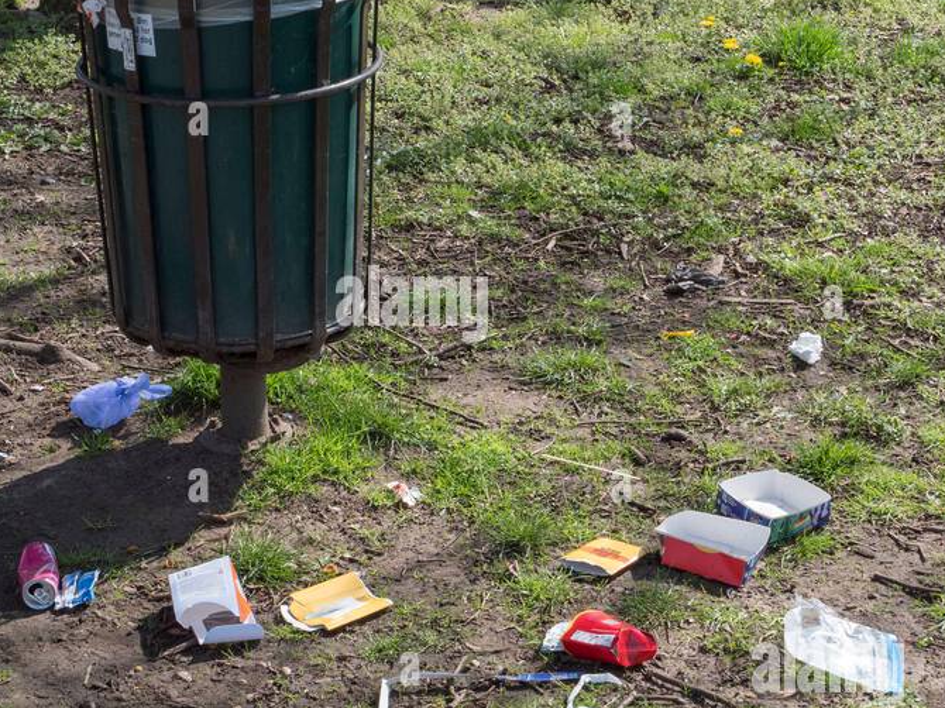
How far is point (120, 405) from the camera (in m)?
4.746
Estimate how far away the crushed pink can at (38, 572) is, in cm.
395.3
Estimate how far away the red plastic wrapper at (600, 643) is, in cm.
371.5
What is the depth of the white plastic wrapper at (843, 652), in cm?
372.9
